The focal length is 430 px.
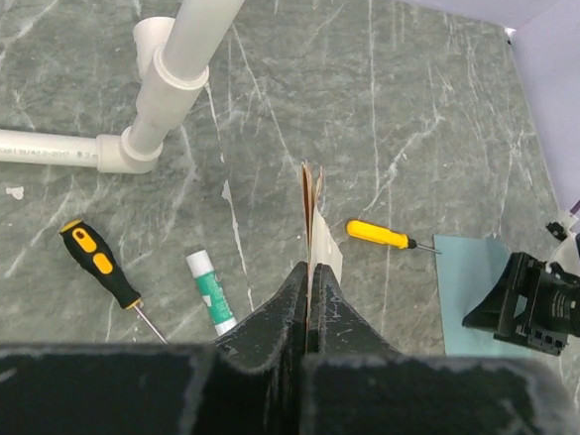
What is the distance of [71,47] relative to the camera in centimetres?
42.2

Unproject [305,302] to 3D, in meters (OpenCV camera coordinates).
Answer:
(0.004, 0.021, 0.106)

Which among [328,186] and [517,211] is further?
[517,211]

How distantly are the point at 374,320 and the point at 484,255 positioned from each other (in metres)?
0.228

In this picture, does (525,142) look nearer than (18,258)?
No

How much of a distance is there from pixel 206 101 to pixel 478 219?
41.9 cm

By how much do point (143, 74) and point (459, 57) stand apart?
582 millimetres

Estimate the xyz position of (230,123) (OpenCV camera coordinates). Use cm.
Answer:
(-6.3, -10.2, 47.5)

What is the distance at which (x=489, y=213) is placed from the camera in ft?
2.073

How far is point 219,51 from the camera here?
49.1cm

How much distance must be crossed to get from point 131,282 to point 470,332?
0.430 meters

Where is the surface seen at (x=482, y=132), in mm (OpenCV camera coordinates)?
(316, -140, 673)

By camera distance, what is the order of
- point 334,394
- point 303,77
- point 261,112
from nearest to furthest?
1. point 334,394
2. point 261,112
3. point 303,77

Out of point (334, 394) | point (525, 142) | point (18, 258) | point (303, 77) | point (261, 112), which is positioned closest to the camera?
point (334, 394)

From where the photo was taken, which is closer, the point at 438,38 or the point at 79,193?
the point at 79,193

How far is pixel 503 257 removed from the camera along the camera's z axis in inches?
24.56

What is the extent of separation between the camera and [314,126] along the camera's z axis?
52.5 centimetres

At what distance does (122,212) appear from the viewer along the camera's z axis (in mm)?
405

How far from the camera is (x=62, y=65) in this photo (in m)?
0.414

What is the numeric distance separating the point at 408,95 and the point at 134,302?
46.1 cm

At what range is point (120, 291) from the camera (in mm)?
374

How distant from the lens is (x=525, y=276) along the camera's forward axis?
0.484 metres

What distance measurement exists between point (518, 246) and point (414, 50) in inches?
13.74
